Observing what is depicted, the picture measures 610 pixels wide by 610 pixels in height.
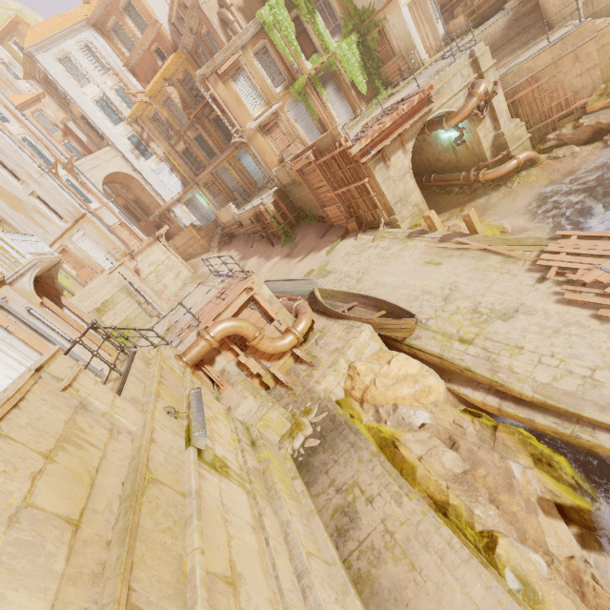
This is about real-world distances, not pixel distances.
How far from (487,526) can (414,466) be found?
1.63m

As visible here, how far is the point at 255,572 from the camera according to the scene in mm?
3961

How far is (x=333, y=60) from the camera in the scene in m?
22.3

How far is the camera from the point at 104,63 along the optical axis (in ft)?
95.5

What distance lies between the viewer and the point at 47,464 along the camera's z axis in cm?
286

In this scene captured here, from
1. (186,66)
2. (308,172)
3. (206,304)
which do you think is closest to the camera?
(206,304)

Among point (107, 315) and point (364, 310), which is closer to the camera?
point (364, 310)

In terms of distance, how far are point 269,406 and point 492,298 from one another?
792cm

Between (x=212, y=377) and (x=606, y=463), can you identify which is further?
(x=212, y=377)

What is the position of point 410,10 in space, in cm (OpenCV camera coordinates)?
(748, -2095, 2166)

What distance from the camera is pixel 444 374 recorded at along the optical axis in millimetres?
9750

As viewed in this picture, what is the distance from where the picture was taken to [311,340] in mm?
11375

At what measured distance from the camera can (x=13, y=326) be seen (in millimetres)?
9492

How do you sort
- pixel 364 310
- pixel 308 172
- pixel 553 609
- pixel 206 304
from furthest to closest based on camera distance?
pixel 308 172
pixel 364 310
pixel 206 304
pixel 553 609

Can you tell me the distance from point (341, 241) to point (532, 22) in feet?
48.6

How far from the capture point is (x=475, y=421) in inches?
320

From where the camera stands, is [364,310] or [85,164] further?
[85,164]

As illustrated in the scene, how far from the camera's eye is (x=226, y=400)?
8594mm

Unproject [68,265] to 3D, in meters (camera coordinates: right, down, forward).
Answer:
(-21.65, -3.62, 27.88)

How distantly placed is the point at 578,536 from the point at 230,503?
6685mm

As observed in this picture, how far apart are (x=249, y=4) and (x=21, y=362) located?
1141 inches

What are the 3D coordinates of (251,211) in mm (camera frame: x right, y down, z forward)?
(-4155, -7243, 23531)

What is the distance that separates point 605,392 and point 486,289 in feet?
14.4
